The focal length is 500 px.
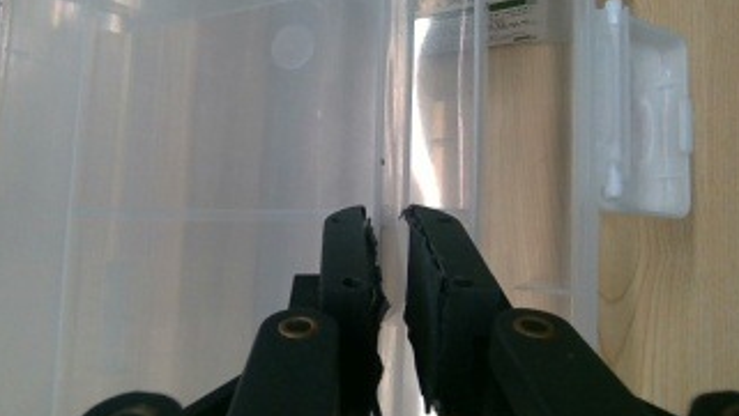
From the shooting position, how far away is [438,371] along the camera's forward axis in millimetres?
76

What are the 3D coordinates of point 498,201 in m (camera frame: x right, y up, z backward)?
(0.068, 0.004, -0.270)

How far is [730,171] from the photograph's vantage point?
22.8cm

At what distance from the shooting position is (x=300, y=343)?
0.219 feet

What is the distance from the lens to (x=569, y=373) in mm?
62

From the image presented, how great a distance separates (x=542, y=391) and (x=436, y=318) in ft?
0.074

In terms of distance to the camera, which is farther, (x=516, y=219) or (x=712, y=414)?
(x=516, y=219)

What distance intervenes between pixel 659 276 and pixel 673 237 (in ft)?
0.062

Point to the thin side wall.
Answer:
[394, 175]

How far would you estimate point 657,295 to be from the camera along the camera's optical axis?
0.775ft

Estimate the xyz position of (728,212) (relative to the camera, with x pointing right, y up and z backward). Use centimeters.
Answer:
(15.6, -0.2, -22.7)

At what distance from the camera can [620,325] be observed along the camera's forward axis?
241mm

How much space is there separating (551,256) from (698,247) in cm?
6.1

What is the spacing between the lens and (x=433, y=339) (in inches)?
3.07

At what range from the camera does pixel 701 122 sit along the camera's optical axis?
0.768 ft

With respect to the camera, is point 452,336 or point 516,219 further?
point 516,219

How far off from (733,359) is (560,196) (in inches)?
3.92
